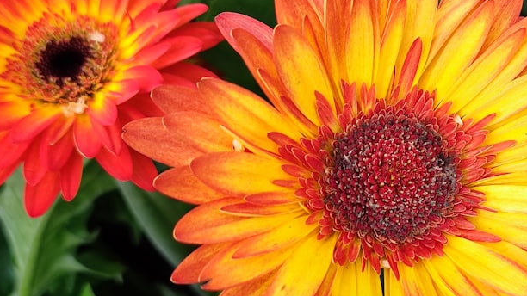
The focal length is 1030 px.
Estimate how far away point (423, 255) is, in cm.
20.6
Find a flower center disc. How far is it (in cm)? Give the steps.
Pixel: (389, 178)
Edges: (322, 190), (456, 164)
Size in the image = √((456 − 322)² + (190 − 164)²) = 136 px
Real size ≈ 2.8 cm
Depth = focal length × real size / size in the image = 1030 × 2.8 / 136 = 21.2 cm
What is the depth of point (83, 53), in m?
0.222
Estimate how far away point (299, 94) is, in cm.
19.2
